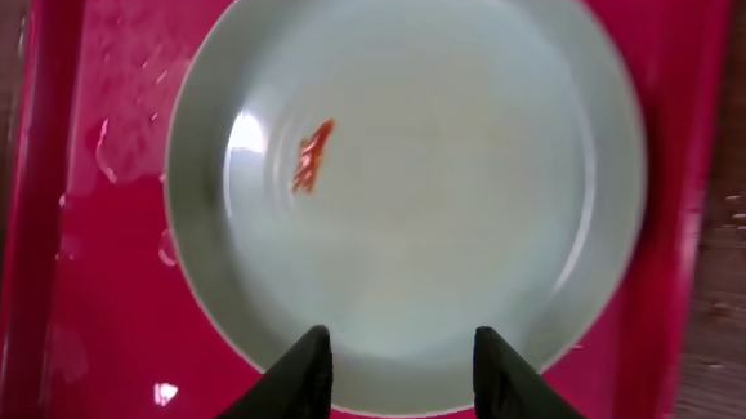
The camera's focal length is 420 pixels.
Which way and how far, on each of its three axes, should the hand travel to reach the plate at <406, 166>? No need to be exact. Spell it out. Zero centimetres right, one centimetre up, nine centimetres forward.
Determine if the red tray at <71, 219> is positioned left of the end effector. Yes.
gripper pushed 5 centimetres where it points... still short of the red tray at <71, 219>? Yes.
